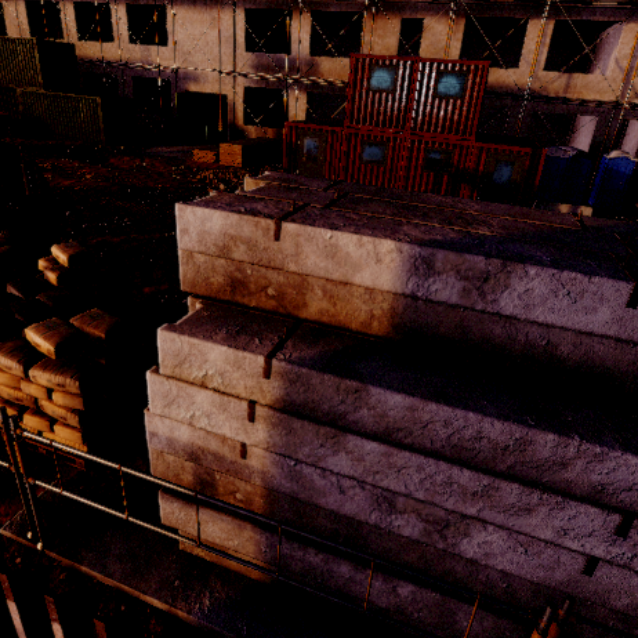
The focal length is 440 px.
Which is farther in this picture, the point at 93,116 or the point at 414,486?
the point at 93,116

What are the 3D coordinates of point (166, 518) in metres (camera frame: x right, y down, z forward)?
(-1.30, 1.67, 3.99)

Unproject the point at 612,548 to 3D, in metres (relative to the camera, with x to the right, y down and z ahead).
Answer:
(1.70, 1.31, 2.66)

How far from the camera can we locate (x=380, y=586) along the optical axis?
346cm

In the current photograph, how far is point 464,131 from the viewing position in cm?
1520

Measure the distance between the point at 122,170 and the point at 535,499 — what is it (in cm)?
2009

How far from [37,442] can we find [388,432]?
13.7ft

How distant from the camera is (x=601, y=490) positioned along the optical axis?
256 centimetres

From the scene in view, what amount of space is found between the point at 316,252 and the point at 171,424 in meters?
1.75

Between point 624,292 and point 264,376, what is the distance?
2.30 m

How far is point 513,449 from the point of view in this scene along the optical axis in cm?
263

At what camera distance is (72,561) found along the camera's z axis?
4061mm

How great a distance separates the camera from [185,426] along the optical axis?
350cm

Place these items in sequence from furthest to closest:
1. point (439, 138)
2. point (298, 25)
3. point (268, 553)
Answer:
1. point (298, 25)
2. point (439, 138)
3. point (268, 553)

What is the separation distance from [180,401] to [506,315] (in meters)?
2.40

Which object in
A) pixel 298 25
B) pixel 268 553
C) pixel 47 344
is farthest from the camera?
pixel 298 25

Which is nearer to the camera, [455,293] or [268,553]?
[455,293]

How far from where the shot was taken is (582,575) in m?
2.83

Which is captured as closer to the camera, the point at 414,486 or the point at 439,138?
the point at 414,486

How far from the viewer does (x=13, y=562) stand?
13.4 feet

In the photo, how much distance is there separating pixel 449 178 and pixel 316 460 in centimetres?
1520

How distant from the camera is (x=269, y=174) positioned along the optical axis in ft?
15.5

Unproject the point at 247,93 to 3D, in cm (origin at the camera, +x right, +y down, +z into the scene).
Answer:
(-441, -1412, 2629)
